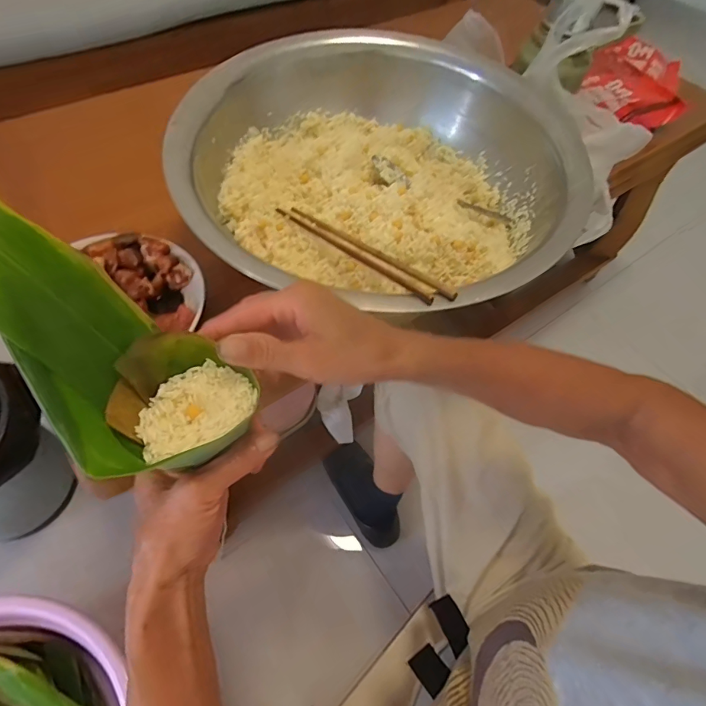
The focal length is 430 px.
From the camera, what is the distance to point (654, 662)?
0.20 metres

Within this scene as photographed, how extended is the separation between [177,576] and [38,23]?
145.0 cm

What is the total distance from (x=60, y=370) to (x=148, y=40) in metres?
1.35

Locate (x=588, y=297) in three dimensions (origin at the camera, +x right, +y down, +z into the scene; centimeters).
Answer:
(57.0, -13.4, 104.1)

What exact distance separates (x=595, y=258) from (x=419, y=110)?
72.8 cm

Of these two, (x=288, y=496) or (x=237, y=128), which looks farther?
(x=288, y=496)

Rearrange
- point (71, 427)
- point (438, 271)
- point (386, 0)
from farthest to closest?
point (386, 0)
point (438, 271)
point (71, 427)

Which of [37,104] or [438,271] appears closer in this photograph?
[438,271]

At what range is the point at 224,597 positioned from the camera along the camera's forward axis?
693 mm

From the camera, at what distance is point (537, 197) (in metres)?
0.48

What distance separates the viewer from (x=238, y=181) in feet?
1.57

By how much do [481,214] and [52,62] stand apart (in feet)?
4.17

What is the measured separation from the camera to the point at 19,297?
0.686 feet

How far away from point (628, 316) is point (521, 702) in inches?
39.10

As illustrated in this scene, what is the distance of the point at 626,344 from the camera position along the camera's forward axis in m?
1.04

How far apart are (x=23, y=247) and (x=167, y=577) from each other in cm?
18.9

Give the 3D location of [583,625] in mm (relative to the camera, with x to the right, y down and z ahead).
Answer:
(126, 149, 235)

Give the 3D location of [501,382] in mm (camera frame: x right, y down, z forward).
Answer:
(97, 19, 280)

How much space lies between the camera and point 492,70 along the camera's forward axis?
506 millimetres

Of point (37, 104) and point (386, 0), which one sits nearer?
point (37, 104)

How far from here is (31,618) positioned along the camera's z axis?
578 mm

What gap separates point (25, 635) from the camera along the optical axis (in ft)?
1.88

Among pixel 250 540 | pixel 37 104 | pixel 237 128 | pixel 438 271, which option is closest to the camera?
pixel 438 271
